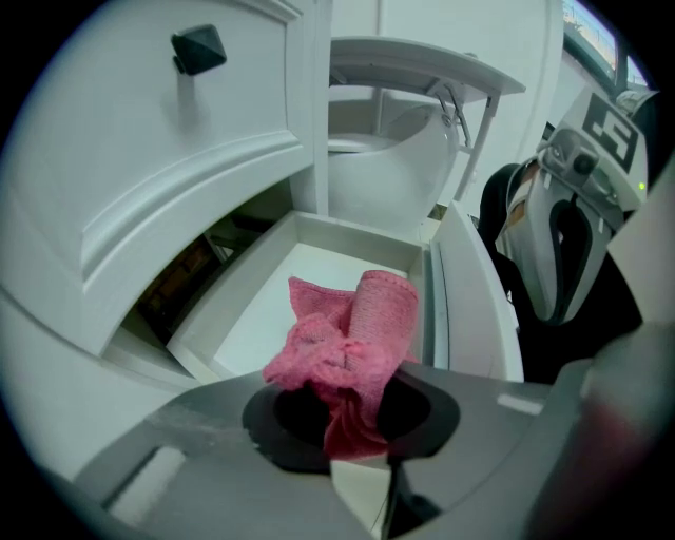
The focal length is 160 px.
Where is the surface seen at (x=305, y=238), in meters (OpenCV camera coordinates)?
(-0.064, -0.063, 0.282)

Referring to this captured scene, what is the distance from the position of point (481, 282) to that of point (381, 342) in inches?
3.39

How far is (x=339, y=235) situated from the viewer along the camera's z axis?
0.256 metres

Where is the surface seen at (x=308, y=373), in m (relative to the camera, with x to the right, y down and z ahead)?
(-0.014, 0.044, 0.063)

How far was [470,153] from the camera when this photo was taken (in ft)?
1.240

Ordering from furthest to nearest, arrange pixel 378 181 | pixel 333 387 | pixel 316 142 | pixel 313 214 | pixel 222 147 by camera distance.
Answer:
pixel 378 181 > pixel 313 214 > pixel 316 142 > pixel 222 147 > pixel 333 387

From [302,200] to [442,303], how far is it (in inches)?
10.03

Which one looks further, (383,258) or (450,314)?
(383,258)

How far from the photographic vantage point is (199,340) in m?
0.129

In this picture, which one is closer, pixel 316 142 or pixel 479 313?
pixel 479 313

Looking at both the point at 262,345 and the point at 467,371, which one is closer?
the point at 467,371

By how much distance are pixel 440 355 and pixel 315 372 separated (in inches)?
3.73

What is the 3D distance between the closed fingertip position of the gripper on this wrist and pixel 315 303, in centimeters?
4.1

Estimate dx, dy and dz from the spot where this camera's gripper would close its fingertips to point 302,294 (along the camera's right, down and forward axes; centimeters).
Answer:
(-3.6, -3.8, 0.4)

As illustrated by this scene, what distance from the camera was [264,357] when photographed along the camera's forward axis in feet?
0.524

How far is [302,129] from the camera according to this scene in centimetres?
14.9

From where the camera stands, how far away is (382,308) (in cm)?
7.7

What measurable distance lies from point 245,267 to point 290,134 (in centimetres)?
16.4

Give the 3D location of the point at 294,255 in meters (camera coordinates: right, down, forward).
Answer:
(-0.080, -0.031, 0.270)

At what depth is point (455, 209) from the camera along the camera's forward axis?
0.517 ft

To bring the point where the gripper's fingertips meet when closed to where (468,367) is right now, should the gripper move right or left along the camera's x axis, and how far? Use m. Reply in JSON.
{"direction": "right", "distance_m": 0.072}

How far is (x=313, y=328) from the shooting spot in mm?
79

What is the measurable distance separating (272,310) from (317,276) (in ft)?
0.275

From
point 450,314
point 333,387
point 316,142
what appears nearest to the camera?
point 333,387

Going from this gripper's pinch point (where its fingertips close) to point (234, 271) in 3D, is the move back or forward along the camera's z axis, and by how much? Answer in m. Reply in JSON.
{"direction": "forward", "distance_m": 0.056}

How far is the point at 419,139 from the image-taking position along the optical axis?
389 millimetres

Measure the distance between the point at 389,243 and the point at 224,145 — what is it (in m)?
0.224
